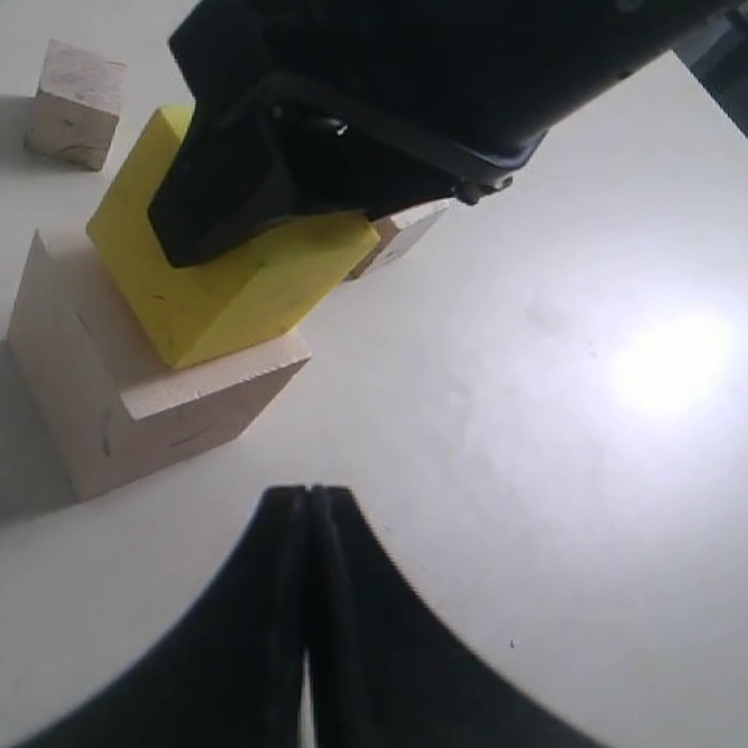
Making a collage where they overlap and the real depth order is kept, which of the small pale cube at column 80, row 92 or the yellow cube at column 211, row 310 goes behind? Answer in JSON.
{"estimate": "the small pale cube"}

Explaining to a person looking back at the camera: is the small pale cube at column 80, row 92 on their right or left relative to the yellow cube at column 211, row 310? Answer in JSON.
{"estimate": "right"}

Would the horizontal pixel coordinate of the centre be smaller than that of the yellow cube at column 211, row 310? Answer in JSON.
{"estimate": "no"}

